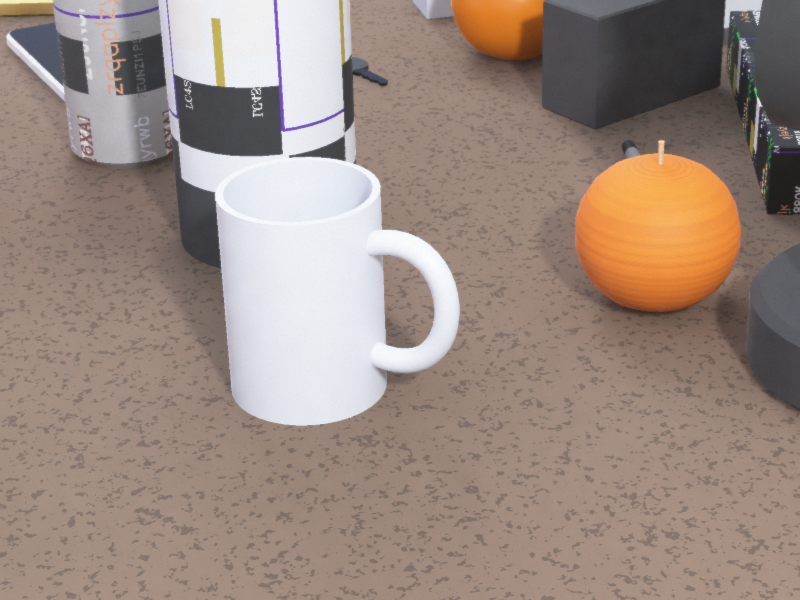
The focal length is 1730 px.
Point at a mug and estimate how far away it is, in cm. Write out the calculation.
Location: (316, 290)
Edges: (329, 159), (351, 416)
Apparent span = sqrt((351 - 329)^2 + (416 - 159)^2) = 258 px
Real span: about 10.6 cm
Distance from the camera = focal length * real span / apparent span = 1730 * 10.6 / 258 = 71.1 cm
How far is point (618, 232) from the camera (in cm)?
74.1
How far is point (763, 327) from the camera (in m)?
0.703
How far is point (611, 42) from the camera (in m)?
0.946
